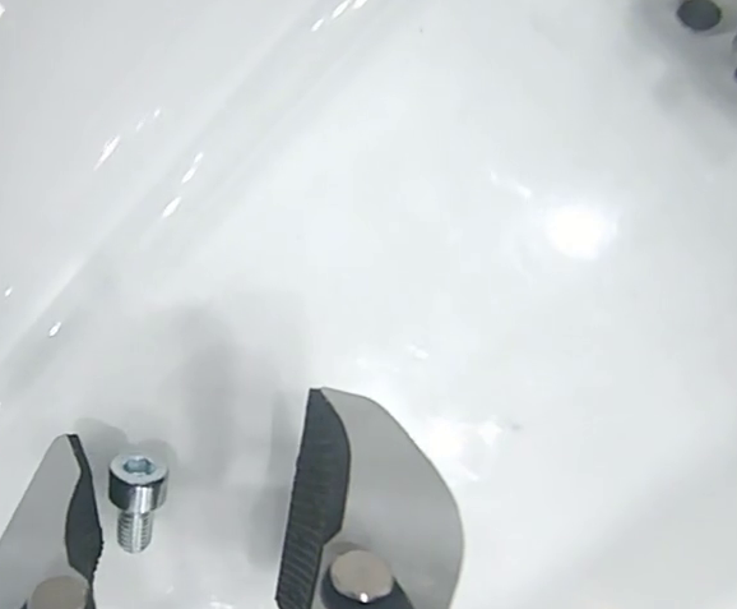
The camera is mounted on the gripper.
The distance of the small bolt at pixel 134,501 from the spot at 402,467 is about 52 mm.
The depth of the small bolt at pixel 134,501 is 108 mm.
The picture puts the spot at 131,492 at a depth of 107 mm.
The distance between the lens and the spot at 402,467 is 98 mm.
